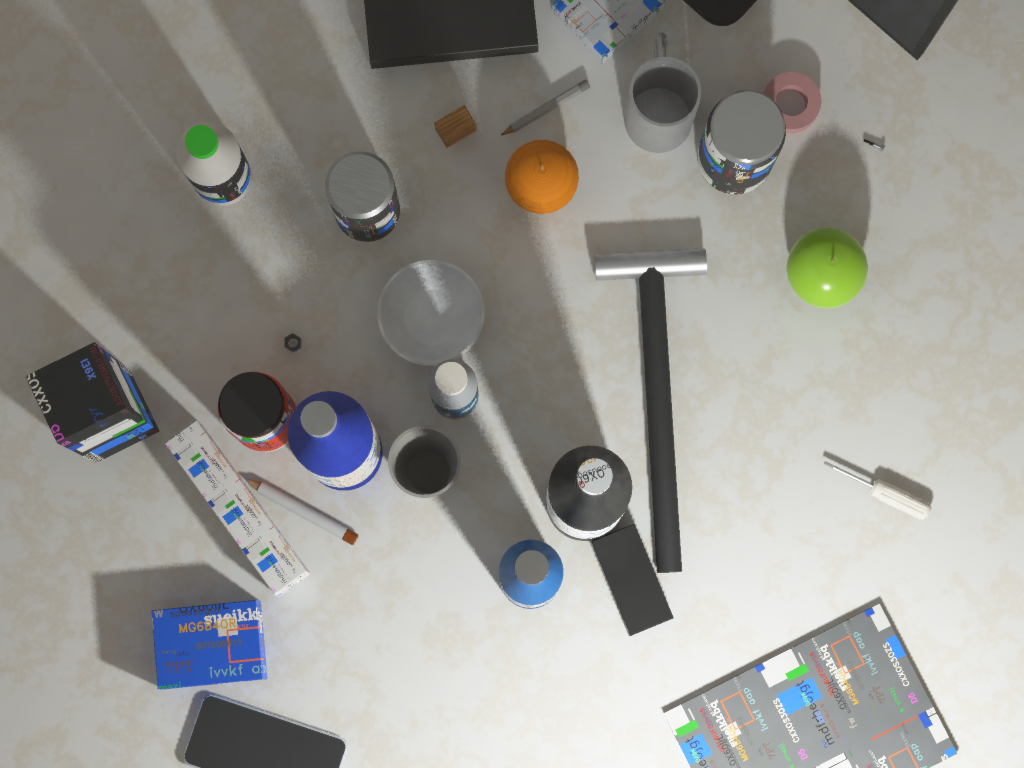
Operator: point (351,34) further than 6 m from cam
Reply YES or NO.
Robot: NO
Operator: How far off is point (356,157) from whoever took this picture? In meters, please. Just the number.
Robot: 2.15
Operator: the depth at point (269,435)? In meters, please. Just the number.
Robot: 2.13
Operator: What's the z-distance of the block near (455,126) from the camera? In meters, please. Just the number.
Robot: 2.25
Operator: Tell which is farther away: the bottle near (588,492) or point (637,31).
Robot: point (637,31)
